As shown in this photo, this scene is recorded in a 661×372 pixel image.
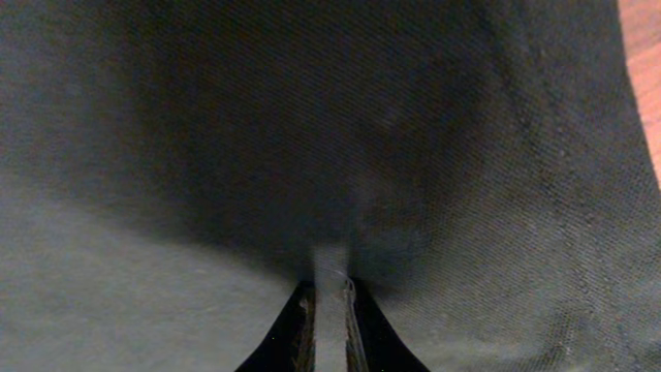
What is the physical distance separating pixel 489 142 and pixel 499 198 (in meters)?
0.015

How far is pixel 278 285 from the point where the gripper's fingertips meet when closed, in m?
0.016

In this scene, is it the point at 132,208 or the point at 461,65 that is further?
the point at 132,208

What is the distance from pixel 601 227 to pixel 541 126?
0.032 meters

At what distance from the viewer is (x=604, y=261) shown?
3.22 inches

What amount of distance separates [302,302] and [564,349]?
0.084 m

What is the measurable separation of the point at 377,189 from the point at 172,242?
2.33 inches

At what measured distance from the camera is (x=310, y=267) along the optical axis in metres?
0.093

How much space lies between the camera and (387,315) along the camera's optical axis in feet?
0.327

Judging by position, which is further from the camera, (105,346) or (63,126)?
(105,346)

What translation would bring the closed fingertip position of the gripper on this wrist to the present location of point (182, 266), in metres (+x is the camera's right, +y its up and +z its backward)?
(-0.043, 0.011, -0.004)

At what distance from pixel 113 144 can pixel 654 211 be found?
125 mm

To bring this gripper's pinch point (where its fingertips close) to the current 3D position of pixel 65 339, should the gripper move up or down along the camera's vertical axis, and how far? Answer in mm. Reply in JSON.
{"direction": "down", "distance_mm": 26}

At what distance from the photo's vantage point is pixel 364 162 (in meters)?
0.075

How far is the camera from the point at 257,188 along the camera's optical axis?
3.21 inches

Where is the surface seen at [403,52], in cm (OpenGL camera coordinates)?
(1.4, 2.5, -6.2)

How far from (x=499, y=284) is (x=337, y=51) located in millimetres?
73

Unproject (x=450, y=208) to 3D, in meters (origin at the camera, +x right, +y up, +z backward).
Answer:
(0.029, -0.006, -0.078)

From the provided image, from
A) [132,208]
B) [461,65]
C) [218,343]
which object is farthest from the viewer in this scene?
[218,343]

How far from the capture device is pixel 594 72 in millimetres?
61

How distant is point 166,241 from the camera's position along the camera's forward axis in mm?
94

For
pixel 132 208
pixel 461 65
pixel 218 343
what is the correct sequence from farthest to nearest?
pixel 218 343 → pixel 132 208 → pixel 461 65

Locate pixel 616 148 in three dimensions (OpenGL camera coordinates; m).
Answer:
(0.059, 0.007, -0.067)

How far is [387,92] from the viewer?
66mm

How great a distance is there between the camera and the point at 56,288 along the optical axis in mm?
113

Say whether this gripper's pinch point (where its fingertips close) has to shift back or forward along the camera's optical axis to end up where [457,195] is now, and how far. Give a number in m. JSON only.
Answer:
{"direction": "back", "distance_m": 0.018}

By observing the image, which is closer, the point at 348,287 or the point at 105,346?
the point at 348,287
